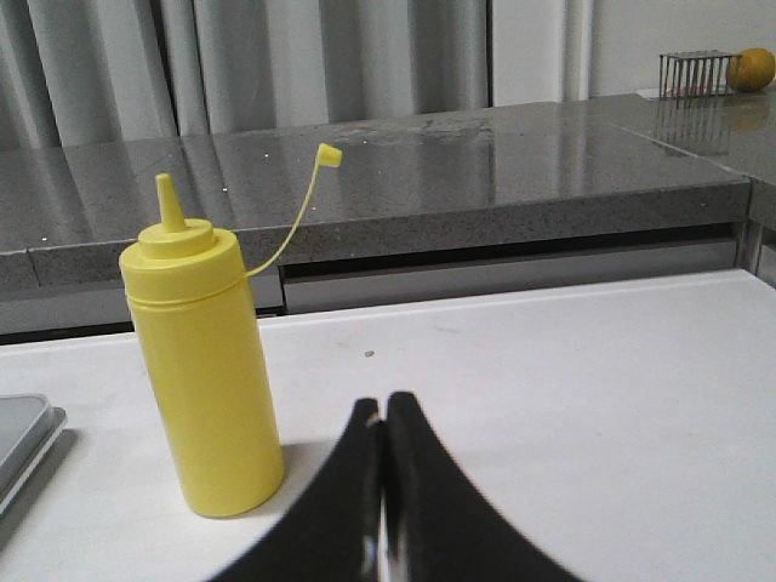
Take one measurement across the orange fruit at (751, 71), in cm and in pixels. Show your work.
True size ≈ 6.7 cm
Edges: (751, 49), (751, 91)
Size in the image = 91 - 49 = 42 px
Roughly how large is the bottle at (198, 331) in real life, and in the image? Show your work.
True size ≈ 19.4 cm
Edges: (159, 175), (243, 511)
Size in the image = √((243 - 159)² + (511 - 175)²) = 346 px
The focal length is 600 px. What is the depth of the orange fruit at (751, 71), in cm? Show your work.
Depth = focal length · true size / size in the image = 600 · 6.7 / 42 = 95.7 cm
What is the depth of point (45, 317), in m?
0.599
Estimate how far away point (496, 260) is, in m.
0.604
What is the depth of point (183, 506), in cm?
37.0
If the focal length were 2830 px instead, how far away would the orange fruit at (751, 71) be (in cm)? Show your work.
Depth = focal length · true size / size in the image = 2830 · 6.7 / 42 = 451.5 cm
